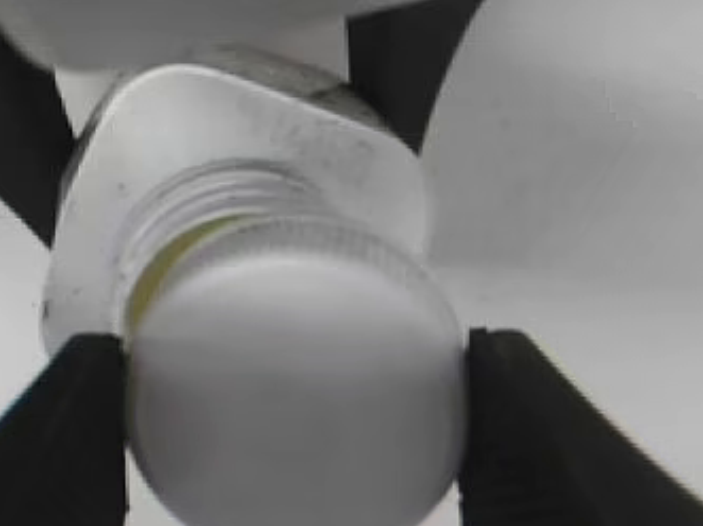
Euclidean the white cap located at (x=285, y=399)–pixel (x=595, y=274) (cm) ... 19.6
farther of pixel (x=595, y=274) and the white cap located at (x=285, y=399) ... pixel (x=595, y=274)
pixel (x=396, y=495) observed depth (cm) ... 12.2
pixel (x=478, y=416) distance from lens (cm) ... 11.2
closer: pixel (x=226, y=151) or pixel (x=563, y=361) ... pixel (x=226, y=151)
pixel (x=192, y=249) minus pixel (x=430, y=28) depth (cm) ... -6.1
